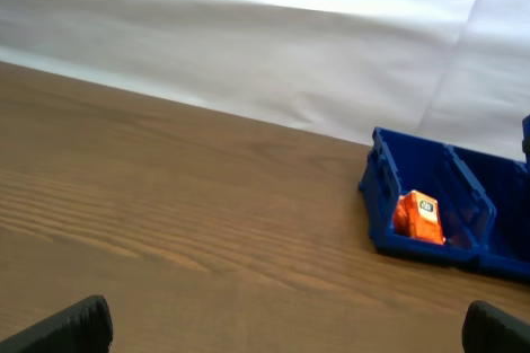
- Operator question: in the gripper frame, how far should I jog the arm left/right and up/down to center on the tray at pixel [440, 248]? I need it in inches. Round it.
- 6 in to the right, 6 in down
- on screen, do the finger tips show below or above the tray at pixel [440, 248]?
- below
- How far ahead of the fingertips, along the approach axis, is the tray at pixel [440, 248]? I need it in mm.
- about 241 mm
